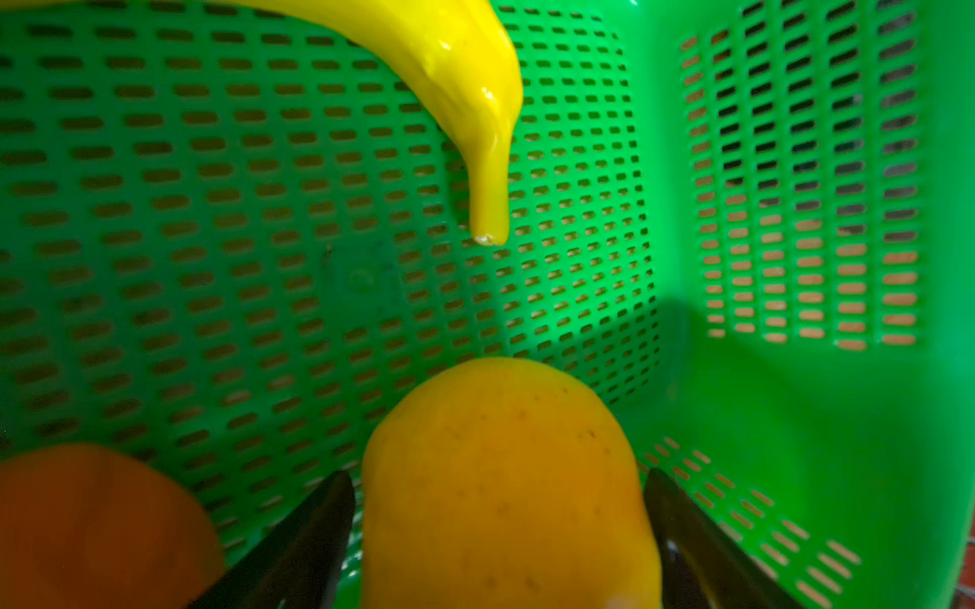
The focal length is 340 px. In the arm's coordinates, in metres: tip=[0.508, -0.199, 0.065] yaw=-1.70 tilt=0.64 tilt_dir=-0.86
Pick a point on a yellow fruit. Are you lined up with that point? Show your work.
Yellow fruit: pixel (504, 464)
Spot straight below the gripper: (492, 490)
Error right in the image: about -0.009 m, ignoring height (the point only appears right of the landing spot because of the viewpoint)
Error up in the image: about 0.019 m
Image right, in the arm's axes = (cos(yaw), sin(yaw)) = (cos(-1.70), sin(-1.70)) = (-0.129, -0.992)
Image up, in the arm's axes = (-sin(yaw), cos(yaw)) = (0.992, -0.129)
Move = error right * image right + error up * image up = -0.009 * (-0.129, -0.992) + 0.019 * (0.992, -0.129) = (0.020, 0.006) m
New position = tip + move = (0.508, -0.199) + (0.020, 0.006) = (0.528, -0.193) m
Length of the move = sqrt(0.020^2 + 0.006^2) = 0.021 m
Lined up (within 0.02 m)? 0.021 >= 0.02, so no
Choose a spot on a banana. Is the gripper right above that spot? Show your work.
Banana: pixel (463, 69)
Spot straight below the gripper: (492, 490)
Error right in the image: about -0.005 m
Error up in the image: about 0.110 m
Image right, in the arm's axes = (cos(yaw), sin(yaw)) = (cos(-1.70), sin(-1.70)) = (-0.129, -0.992)
Image up, in the arm's axes = (-sin(yaw), cos(yaw)) = (0.992, -0.129)
Move = error right * image right + error up * image up = -0.005 * (-0.129, -0.992) + 0.110 * (0.992, -0.129) = (0.110, -0.009) m
New position = tip + move = (0.508, -0.199) + (0.110, -0.009) = (0.618, -0.208) m
Length of the move = sqrt(0.110^2 + (-0.009)^2) = 0.110 m
Lined up (within 0.02 m)? 0.110 >= 0.02, so no
